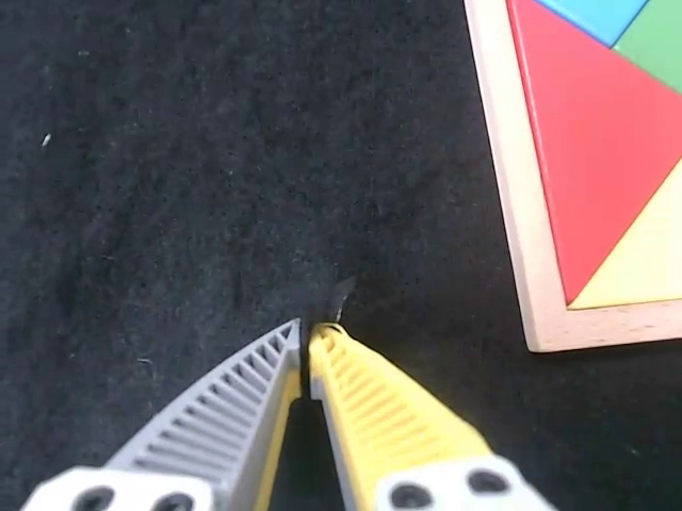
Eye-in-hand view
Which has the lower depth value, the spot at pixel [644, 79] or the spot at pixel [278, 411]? the spot at pixel [278, 411]
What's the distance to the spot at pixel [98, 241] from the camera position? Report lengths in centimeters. about 14.6 centimetres
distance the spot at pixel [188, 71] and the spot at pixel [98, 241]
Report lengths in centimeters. about 5.9 centimetres
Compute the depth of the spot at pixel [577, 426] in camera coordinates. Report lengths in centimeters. about 12.9 centimetres
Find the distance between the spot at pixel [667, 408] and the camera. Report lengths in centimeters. about 12.9 centimetres
